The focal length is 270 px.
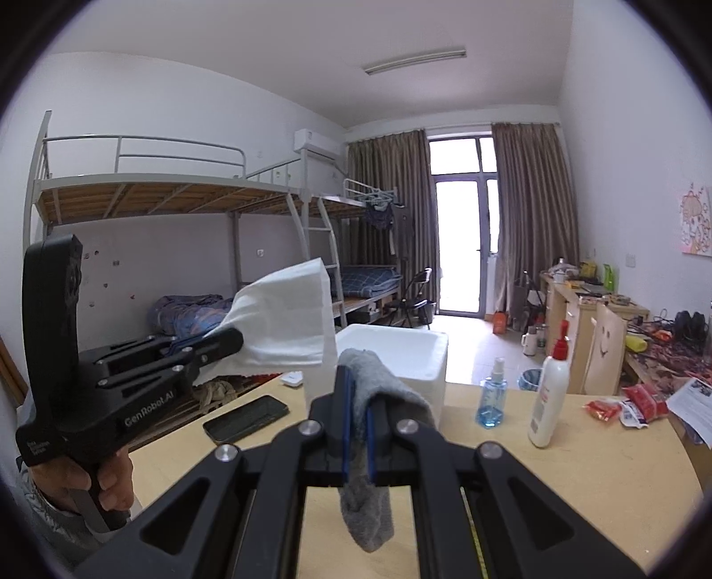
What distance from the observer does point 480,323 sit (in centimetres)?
334.7

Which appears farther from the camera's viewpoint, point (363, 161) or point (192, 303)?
point (363, 161)

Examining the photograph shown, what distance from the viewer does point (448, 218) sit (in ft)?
11.762

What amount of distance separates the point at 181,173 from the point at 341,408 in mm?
2739

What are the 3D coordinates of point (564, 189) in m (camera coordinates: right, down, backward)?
(2.644, -1.450, -2.483)

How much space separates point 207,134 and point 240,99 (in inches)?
27.16

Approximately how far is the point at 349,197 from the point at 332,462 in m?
3.090

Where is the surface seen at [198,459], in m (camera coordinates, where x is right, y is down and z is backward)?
(-0.253, 0.249, -0.329)

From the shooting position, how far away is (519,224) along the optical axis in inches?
115.21

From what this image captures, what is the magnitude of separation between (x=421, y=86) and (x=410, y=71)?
1.208 feet

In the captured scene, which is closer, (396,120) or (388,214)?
(388,214)

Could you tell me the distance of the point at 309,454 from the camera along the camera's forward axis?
6.8 centimetres

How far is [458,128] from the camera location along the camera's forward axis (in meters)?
3.107

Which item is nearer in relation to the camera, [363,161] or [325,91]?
[325,91]

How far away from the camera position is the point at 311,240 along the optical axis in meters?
3.577

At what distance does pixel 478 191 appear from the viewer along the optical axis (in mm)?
3277

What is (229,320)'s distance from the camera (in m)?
0.198

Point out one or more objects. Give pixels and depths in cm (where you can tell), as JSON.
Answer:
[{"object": "grey sock", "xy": [370, 508], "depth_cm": 9.3}, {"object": "wooden table", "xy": [601, 468]}]
